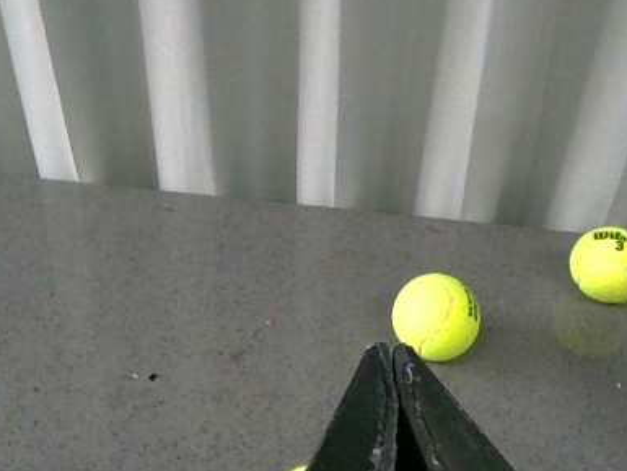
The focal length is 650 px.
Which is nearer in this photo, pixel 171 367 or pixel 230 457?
pixel 230 457

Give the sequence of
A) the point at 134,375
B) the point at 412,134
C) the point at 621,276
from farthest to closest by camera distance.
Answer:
the point at 412,134 → the point at 621,276 → the point at 134,375

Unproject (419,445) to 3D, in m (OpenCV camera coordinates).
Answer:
(0.012, 0.025, 0.076)

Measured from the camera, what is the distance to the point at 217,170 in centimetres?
71.9

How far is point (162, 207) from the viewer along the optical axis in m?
0.70

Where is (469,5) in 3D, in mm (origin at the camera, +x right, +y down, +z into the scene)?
(142, -209, 587)

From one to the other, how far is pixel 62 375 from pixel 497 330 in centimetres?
34.8

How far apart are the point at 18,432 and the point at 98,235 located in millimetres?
252

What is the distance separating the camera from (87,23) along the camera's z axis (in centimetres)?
66.2

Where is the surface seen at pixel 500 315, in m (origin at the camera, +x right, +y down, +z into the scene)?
(0.164, 0.070, 0.566)

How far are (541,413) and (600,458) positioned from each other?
1.92 inches

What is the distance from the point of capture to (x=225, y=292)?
0.57m

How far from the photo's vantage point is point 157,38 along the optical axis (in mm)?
648

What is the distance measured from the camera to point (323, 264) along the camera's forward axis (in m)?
0.62

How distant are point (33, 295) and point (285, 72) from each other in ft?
1.03

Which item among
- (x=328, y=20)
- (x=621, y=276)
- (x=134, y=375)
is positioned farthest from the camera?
(x=328, y=20)

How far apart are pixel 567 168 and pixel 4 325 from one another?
21.37 inches

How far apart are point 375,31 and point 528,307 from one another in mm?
291

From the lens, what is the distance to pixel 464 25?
59.7 centimetres

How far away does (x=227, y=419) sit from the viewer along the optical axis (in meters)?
0.45

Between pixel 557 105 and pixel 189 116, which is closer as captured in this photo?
pixel 557 105

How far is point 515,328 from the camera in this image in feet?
1.81
